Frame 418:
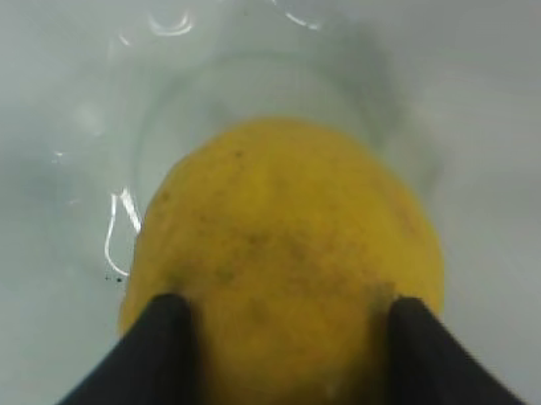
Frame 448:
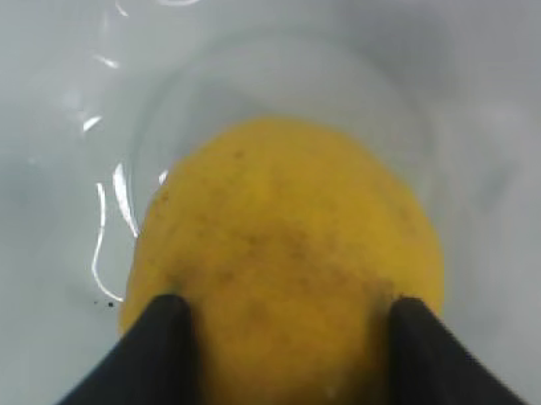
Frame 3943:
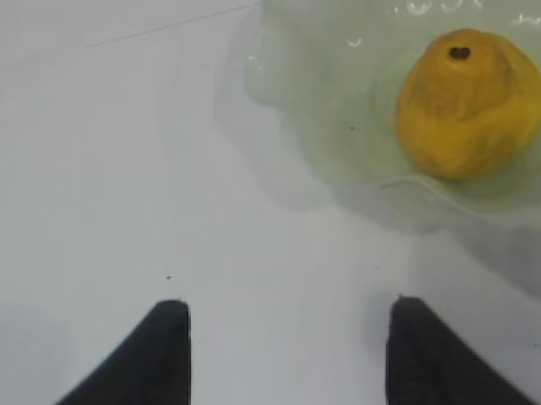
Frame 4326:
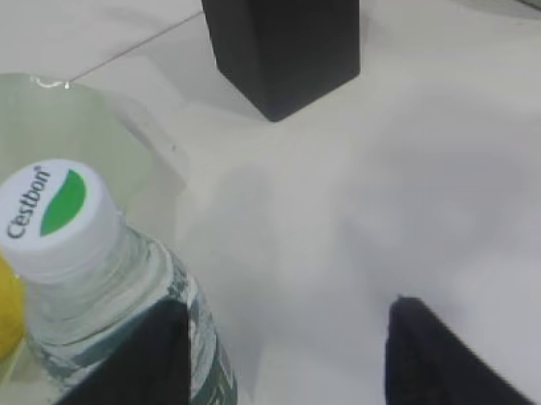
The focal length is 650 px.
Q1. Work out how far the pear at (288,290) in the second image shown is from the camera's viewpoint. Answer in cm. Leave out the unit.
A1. 10.4

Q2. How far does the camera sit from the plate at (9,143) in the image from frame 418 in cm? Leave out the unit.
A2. 21.2

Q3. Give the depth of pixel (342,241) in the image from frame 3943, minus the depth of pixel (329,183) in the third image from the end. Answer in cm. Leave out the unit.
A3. 21.9

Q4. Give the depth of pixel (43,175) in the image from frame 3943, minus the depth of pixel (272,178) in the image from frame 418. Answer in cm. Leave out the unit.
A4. 27.7

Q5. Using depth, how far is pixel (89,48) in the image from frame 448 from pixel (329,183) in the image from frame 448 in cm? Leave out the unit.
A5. 9.4

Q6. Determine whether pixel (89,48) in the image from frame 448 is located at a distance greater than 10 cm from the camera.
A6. Yes.

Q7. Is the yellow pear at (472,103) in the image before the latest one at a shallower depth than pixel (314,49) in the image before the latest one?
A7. Yes.

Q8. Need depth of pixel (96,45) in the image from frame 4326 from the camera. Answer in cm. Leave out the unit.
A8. 49.8

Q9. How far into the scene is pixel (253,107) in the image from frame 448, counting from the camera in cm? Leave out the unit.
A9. 19.2

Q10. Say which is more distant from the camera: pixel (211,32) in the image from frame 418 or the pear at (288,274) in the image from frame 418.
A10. pixel (211,32) in the image from frame 418

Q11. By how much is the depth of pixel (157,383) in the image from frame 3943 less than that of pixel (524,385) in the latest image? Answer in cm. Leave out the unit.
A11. 21.4

